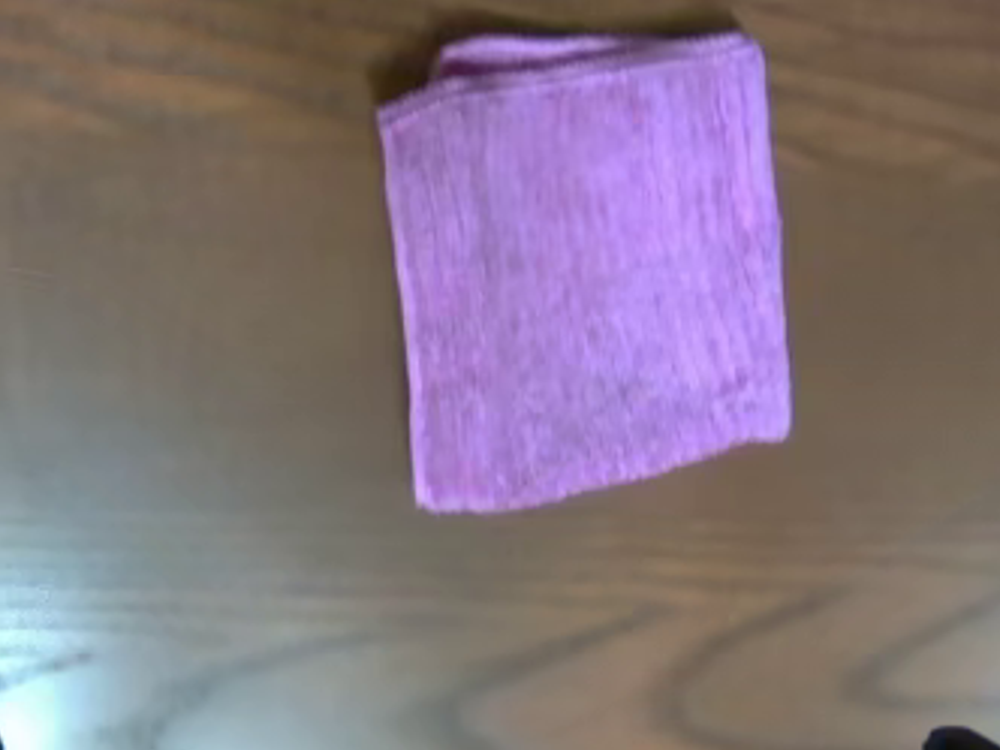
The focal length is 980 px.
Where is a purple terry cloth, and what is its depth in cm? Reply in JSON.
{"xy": [576, 143], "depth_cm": 34.2}
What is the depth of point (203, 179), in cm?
33.6
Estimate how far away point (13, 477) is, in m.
0.333
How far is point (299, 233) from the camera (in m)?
0.347
